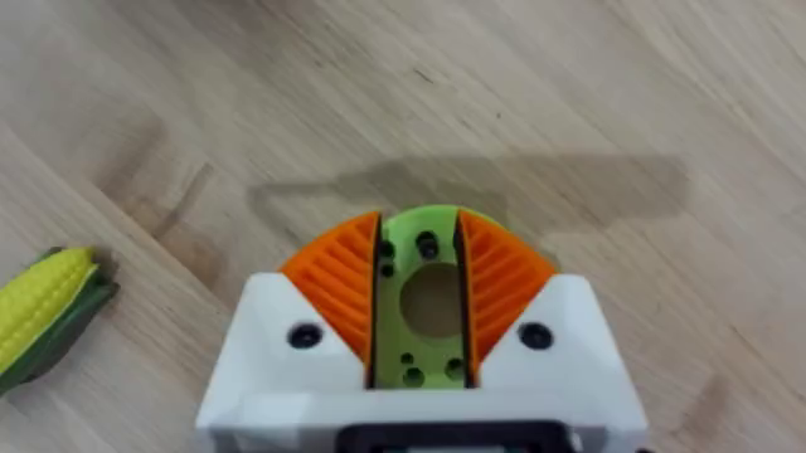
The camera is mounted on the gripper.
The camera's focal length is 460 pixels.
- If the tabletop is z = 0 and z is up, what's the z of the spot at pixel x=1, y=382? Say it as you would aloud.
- One inch.
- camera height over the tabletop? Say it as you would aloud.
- Nine inches.
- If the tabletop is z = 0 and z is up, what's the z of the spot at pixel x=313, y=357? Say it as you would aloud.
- Four inches.
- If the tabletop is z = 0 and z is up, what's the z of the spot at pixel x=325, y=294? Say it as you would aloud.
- Four inches.
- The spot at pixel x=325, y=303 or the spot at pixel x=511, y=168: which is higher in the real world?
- The spot at pixel x=325, y=303.
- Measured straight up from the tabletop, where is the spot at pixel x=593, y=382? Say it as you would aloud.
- Five inches.
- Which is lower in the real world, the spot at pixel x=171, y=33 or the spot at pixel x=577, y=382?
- The spot at pixel x=171, y=33.
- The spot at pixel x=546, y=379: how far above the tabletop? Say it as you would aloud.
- Five inches.
